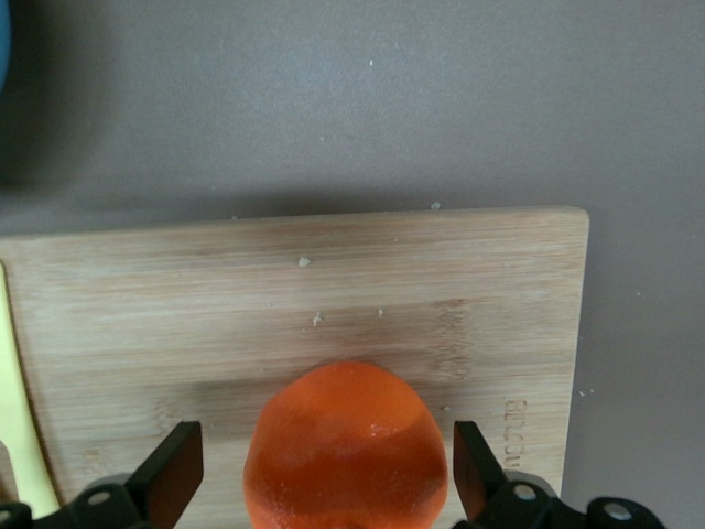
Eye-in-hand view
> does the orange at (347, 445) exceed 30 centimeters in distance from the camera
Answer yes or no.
no
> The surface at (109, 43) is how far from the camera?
15.6 centimeters
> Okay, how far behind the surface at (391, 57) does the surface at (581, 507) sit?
6.2 centimeters
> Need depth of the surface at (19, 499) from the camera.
18.6 centimeters
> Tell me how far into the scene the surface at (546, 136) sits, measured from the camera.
17.4 centimeters
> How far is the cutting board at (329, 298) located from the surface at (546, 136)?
11.0 centimeters
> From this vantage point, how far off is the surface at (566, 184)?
17.9 centimeters
